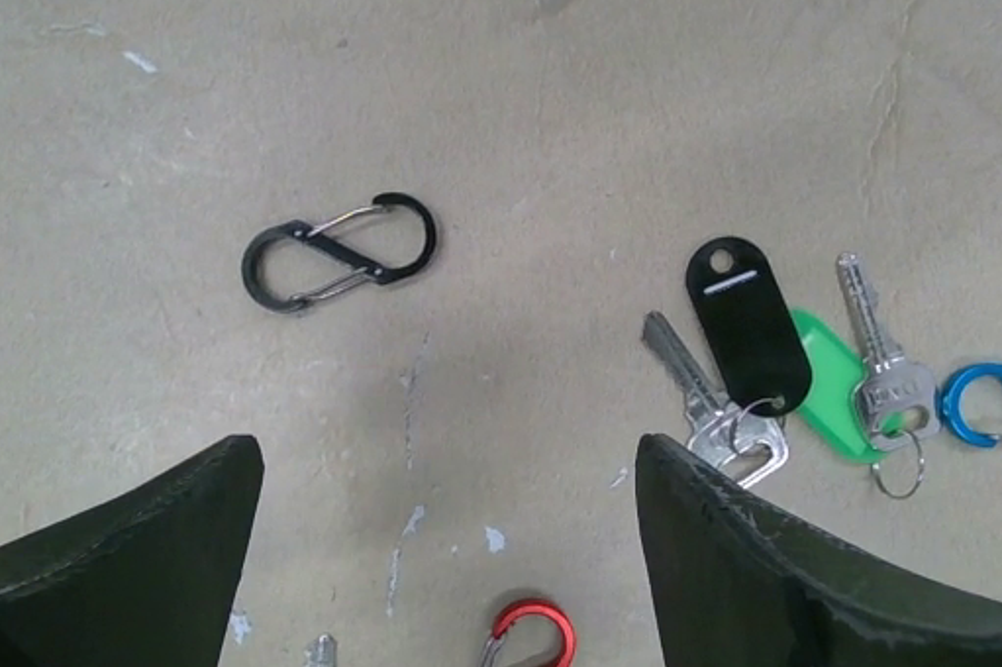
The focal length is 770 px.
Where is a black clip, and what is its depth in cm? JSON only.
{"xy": [367, 269], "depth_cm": 19.6}
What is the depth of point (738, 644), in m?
0.090
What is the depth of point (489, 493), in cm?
20.2
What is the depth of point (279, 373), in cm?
20.1
